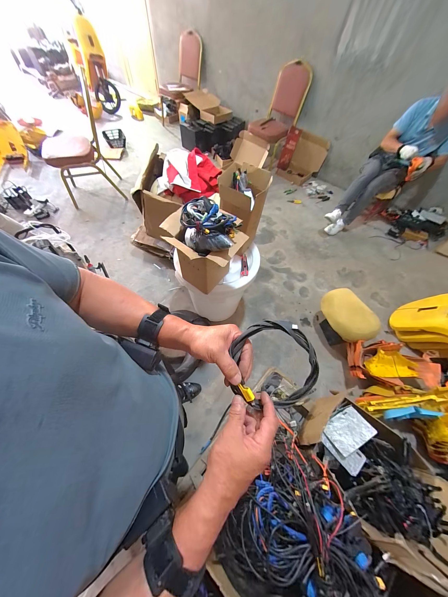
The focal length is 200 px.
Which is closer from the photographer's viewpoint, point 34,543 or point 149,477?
point 34,543

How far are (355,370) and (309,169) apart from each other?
88.68 inches

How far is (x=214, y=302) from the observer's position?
1069mm

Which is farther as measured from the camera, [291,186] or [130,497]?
[291,186]

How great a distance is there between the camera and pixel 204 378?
1.285 m

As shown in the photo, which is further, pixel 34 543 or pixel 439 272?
pixel 439 272

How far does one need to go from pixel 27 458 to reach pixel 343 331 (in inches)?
54.64

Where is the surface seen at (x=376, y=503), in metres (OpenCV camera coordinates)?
(0.579, 0.780, 0.757)

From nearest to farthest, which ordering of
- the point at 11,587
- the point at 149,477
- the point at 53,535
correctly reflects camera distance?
the point at 11,587
the point at 53,535
the point at 149,477

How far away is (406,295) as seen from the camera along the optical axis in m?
1.594

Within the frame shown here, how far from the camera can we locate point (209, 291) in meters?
0.944

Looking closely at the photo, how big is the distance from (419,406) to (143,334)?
1418 millimetres

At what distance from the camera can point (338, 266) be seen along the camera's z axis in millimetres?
1755

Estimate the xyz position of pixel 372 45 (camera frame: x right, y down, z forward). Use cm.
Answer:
(120.9, -205.9, 161.9)

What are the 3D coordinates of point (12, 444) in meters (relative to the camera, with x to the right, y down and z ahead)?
(-0.143, 0.099, 0.134)

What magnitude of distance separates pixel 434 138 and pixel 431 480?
7.085 feet

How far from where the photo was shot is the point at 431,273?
1.707m

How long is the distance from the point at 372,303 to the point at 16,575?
1996mm

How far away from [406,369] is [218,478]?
1445 mm

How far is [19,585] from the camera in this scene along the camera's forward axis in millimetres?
117

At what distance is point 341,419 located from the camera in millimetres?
848

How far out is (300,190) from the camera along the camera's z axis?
2284 millimetres

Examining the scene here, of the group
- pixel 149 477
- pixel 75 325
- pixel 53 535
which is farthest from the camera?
pixel 149 477
